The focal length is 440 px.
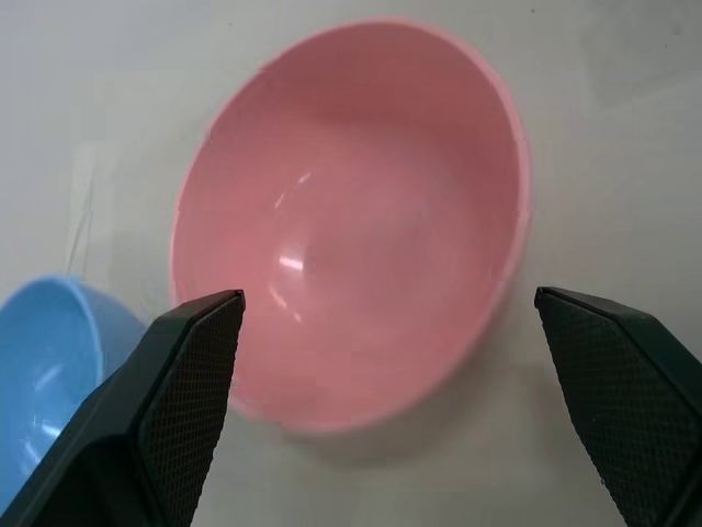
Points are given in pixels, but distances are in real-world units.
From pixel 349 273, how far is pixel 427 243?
0.04 meters

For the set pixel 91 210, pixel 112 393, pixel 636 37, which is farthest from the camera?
pixel 91 210

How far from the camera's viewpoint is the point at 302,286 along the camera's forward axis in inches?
7.63

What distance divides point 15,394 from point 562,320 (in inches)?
11.65

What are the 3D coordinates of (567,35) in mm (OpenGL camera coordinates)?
(83, 88, -164)

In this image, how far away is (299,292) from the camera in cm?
19.3

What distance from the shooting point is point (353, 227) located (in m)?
0.19

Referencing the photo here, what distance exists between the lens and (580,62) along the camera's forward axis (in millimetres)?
159

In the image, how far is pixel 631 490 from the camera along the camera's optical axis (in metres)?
0.07

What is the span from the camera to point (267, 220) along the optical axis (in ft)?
0.65

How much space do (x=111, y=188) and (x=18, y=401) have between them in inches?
6.01

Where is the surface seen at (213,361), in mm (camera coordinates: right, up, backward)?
(-26, -18, -81)

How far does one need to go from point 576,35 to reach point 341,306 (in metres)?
0.14

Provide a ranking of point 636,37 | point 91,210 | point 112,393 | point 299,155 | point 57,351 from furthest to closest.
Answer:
1. point 91,210
2. point 57,351
3. point 299,155
4. point 636,37
5. point 112,393

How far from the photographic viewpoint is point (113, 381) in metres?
0.06

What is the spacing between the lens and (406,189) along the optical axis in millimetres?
177

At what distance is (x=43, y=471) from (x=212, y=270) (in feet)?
0.43

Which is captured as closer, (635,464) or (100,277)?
(635,464)

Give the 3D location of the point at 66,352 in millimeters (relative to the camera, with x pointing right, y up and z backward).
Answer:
(-176, -54, -265)

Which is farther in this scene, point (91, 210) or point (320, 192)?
point (91, 210)

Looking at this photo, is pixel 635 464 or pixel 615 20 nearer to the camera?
pixel 635 464

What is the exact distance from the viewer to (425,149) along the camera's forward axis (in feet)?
0.56

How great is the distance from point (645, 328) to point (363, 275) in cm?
11.9
